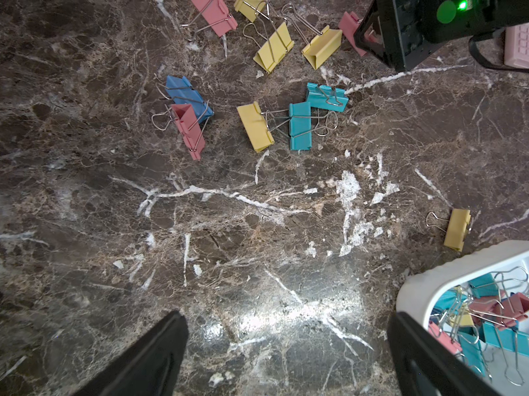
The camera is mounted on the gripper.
Which way, rightward or leftward in the camera's view, must the pink binder clip at <350, 21> be slid to knock into the yellow clip at <253, 121>?

leftward

If I put my fingers on the right side of the yellow clip at <253, 121>, from the camera's view, are they between the yellow clip at <253, 121> and the pink binder clip at <350, 21>?

yes

Cropping away the lower part of the picture bit by bit, which of the blue binder clip at <328, 98> or the pink binder clip at <350, 21> is the last to remain?

the pink binder clip

If each object's y is its pixel distance from the top edge of the image, which is farther from zero, the pink binder clip at <350, 21> or the blue binder clip at <328, 98>?

the blue binder clip

